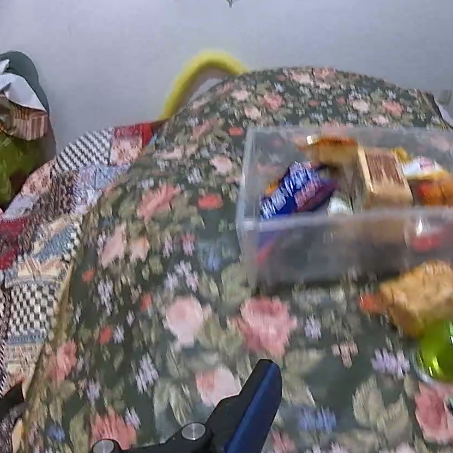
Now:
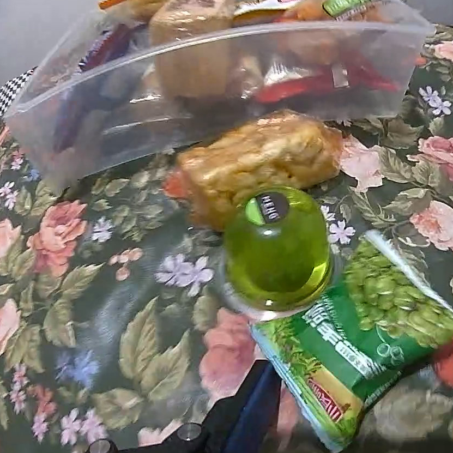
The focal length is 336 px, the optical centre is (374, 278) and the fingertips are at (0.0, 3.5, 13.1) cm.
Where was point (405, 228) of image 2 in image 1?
out of view
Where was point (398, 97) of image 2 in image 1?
out of view
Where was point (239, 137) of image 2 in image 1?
[418, 279]
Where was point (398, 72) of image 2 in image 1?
out of view
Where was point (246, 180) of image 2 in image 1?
[433, 311]
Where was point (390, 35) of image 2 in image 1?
out of view
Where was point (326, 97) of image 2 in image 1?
out of view
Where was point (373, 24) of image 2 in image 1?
out of view
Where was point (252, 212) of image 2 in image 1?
out of view
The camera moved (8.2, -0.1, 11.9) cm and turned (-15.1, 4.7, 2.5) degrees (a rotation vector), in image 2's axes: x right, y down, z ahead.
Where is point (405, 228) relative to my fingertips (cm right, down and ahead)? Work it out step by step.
Match in image 1: out of view, so can't triangulate
Depth ≈ 17.2 cm
Right of the camera = (x - centre x) · depth / focal length = (405 - 374) · 17.2 / 336 = 1.6 cm
Down from the camera = (y - centre y) · depth / focal length = (228 - 278) · 17.2 / 336 = -2.6 cm
Offset = (right, down, depth) - fingertips = (1.6, -2.6, 17.2) - (0.0, 3.5, 13.1) = (1.6, -6.1, 4.1) cm
Between the fingers? no
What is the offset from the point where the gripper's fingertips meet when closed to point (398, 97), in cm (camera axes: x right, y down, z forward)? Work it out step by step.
Match in image 1: out of view, so can't triangulate
Depth ≈ 20.0 cm
Right of the camera ≈ 1.6 cm
Down from the camera ≈ -12.0 cm
Offset = (right, down, depth) - fingertips = (1.6, -12.0, 20.0) - (0.0, 3.5, 13.1) = (1.6, -15.5, 6.9) cm
Between the fingers? no
